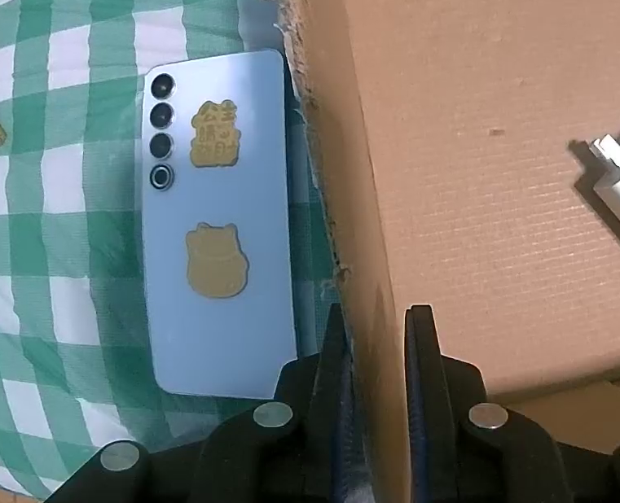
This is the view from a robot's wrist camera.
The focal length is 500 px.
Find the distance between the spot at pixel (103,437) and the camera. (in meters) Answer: 0.248 m or so.
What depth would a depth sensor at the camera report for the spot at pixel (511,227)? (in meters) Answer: Its depth is about 0.199 m.
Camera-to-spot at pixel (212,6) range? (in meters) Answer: Depth: 0.221 m.
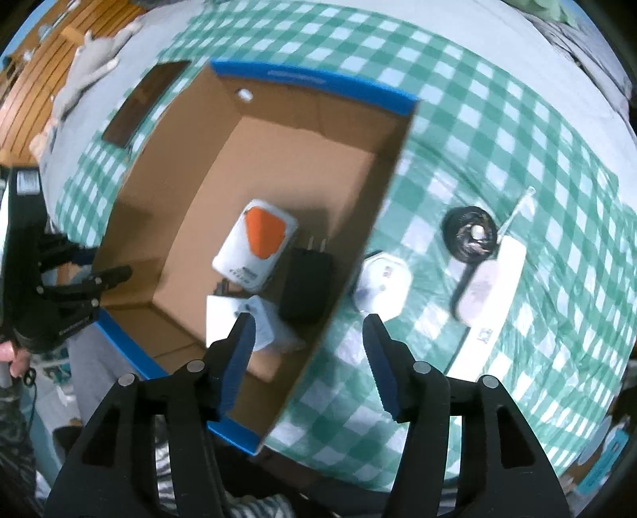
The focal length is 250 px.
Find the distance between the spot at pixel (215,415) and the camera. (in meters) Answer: 0.064 m or so.
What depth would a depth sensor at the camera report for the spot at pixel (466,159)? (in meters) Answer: Its depth is about 0.232 m.
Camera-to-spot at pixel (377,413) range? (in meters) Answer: Depth: 0.229 m.
